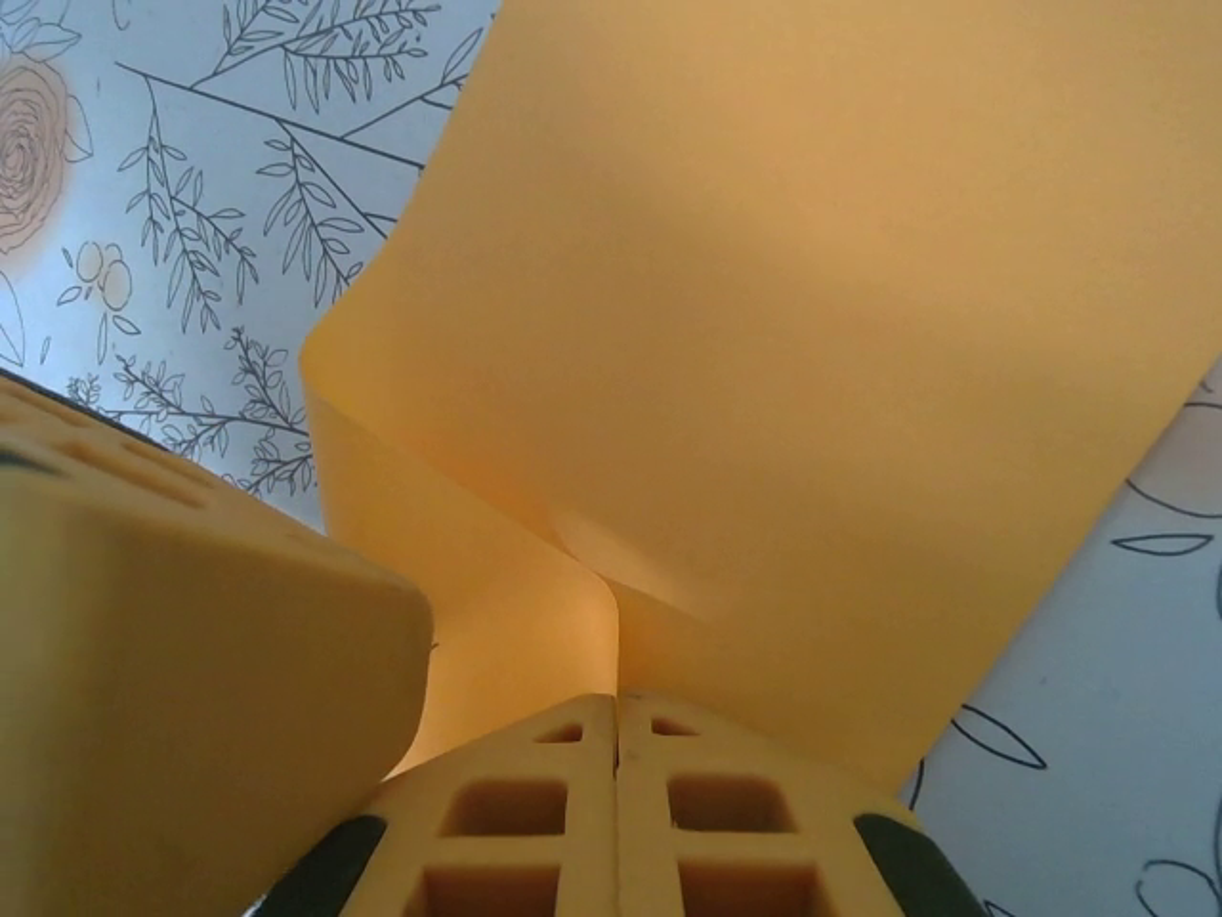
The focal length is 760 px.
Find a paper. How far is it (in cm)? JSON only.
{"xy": [804, 310], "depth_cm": 8.6}
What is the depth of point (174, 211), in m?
0.137
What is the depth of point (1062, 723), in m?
0.076
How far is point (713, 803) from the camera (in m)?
0.073
